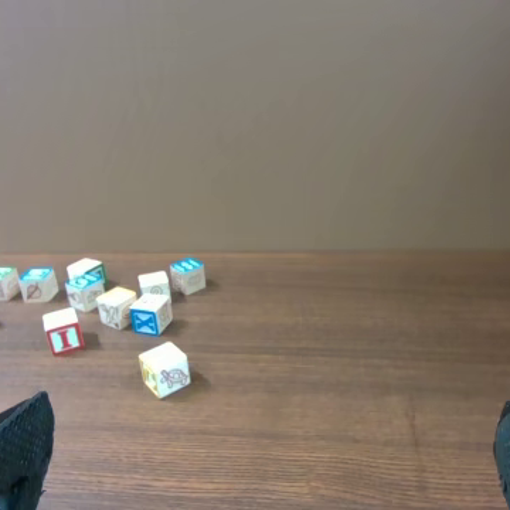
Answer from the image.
[INFO] the cream cube @ [116, 299] distance from viewpoint: 18.6 in.
[INFO] the cream cube @ [116, 299]_width: 1.4 in.
